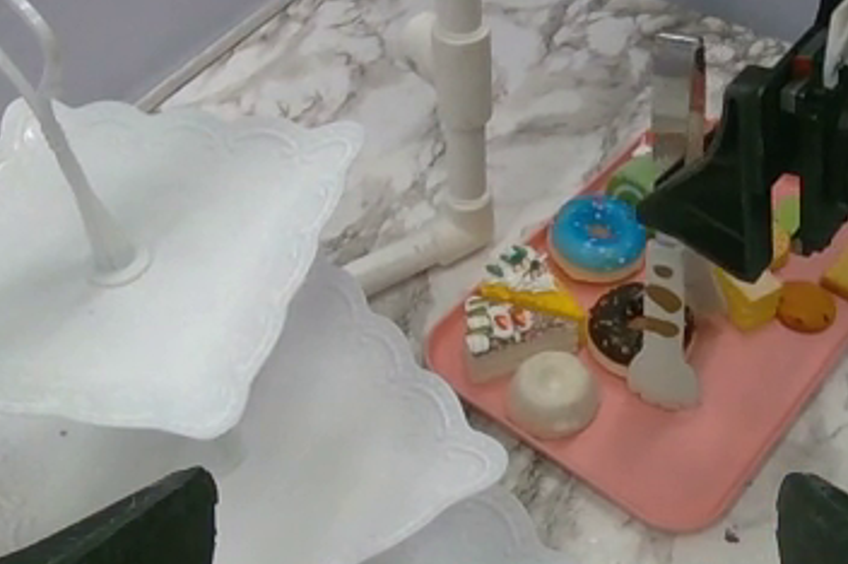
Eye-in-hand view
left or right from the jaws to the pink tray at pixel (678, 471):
right
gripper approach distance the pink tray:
24 cm
